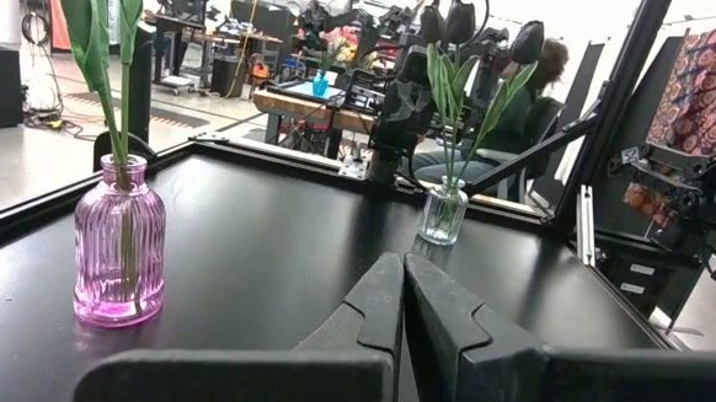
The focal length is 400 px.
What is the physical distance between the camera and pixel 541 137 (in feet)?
6.326

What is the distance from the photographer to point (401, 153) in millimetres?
744

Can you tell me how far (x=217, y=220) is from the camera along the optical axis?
523 mm

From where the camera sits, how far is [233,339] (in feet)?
1.082

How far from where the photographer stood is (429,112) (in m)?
0.569

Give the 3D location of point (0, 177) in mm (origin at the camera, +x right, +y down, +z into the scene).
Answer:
(-2008, -131, 2277)

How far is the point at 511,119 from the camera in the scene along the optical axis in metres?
1.934

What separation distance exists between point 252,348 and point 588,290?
473 mm

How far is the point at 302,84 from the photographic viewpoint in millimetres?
2239

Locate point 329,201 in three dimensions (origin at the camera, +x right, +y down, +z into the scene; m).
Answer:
(-0.048, 0.000, 0.669)

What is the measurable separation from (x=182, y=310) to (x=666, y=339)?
0.545m

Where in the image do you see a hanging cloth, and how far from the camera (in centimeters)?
(711, 64), 238.8 centimeters

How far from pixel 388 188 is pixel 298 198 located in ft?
0.610

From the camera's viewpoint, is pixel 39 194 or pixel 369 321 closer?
pixel 369 321

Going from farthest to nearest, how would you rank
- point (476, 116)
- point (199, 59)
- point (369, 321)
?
1. point (199, 59)
2. point (476, 116)
3. point (369, 321)

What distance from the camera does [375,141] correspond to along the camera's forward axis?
29.00 inches

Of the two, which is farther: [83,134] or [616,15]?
[616,15]

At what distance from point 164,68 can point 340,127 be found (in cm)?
486.8
